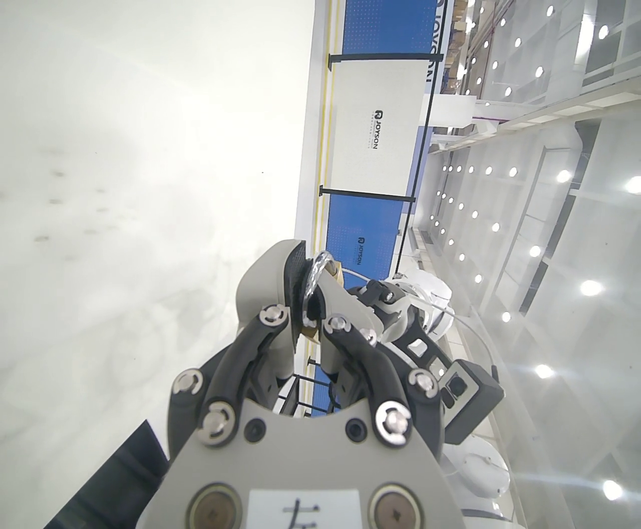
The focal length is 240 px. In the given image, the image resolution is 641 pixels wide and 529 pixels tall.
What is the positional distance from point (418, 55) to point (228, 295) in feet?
10.197

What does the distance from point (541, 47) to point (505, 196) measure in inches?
167.74

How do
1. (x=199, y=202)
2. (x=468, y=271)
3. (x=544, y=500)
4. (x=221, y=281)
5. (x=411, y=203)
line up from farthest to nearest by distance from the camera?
(x=468, y=271) → (x=544, y=500) → (x=411, y=203) → (x=221, y=281) → (x=199, y=202)

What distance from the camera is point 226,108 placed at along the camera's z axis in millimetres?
281

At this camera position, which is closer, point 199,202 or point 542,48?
point 199,202

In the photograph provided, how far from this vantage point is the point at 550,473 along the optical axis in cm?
515.3

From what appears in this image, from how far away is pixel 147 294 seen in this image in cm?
23.8

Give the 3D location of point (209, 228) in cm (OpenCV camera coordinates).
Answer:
(-13.1, -4.6, 30.4)

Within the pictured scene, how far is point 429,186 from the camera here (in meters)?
10.050

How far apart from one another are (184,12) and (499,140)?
11.515 metres

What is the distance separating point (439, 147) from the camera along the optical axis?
384.47 inches

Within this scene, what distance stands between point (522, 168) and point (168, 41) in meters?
10.505

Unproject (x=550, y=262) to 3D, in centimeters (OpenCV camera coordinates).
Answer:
(699.0, -6.1, 659.6)

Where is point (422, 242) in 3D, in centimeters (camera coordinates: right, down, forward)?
(473.3, -94.5, 1011.9)

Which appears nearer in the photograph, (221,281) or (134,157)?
(134,157)

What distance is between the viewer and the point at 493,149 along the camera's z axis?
27.950 feet

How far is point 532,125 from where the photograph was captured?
22.511 ft

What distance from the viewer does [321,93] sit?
2.627m

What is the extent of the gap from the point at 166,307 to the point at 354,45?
328.0 centimetres

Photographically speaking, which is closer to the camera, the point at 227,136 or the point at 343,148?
the point at 227,136

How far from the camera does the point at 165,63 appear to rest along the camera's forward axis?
0.192 meters

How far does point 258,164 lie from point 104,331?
301mm

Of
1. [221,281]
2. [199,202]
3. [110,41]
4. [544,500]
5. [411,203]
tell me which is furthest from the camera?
[544,500]
